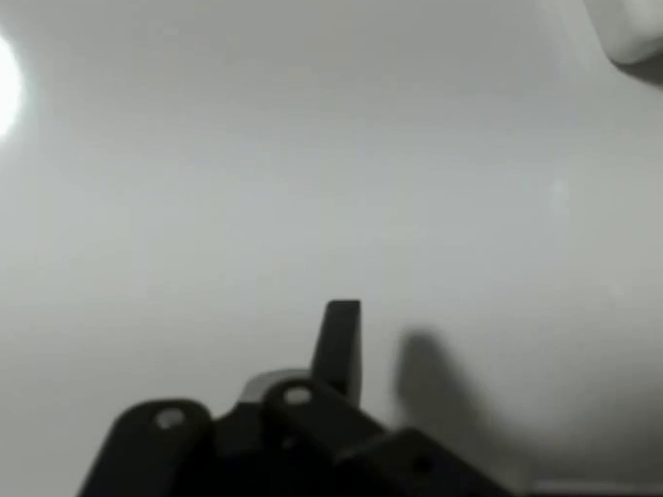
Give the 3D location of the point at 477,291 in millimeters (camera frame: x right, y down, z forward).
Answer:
(40, 12, 194)

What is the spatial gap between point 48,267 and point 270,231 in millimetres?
56

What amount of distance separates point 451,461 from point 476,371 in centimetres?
10.5

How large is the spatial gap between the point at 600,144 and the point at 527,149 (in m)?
0.021

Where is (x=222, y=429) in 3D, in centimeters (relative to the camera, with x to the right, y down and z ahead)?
(-1.7, 2.9, 11.7)

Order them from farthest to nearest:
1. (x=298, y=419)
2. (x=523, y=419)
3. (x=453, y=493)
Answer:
(x=523, y=419) > (x=298, y=419) > (x=453, y=493)

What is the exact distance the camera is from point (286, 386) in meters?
0.118

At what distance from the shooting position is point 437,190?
19.4cm

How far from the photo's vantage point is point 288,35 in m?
0.195

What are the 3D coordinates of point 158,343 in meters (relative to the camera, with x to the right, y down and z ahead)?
(-0.044, 0.025, 0.194)

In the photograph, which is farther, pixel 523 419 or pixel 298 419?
pixel 523 419

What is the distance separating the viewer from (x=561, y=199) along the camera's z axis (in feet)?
0.636

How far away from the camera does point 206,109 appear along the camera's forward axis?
19.5cm

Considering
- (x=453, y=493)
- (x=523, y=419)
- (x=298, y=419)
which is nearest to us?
(x=453, y=493)

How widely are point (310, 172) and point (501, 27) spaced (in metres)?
0.067

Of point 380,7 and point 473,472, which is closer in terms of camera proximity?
point 473,472

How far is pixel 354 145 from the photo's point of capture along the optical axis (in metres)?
0.194

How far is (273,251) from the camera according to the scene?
19.4 centimetres

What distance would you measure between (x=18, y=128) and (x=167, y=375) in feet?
0.240

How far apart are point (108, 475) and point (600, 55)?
0.165 metres

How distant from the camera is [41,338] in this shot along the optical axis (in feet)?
0.637

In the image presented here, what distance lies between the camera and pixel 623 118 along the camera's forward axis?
0.194 meters
